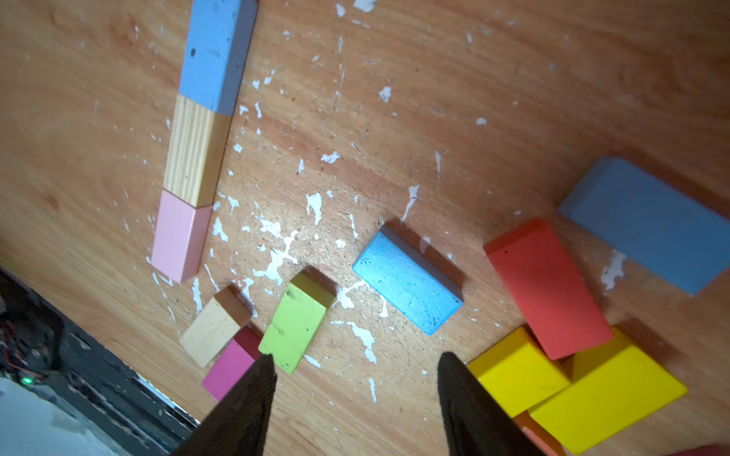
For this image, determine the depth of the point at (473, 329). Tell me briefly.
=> The camera is 152 millimeters from the point at (473, 329).
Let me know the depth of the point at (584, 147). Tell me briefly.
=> That's 119 millimeters.
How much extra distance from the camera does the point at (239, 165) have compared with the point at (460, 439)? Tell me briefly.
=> Just about 92 millimeters.
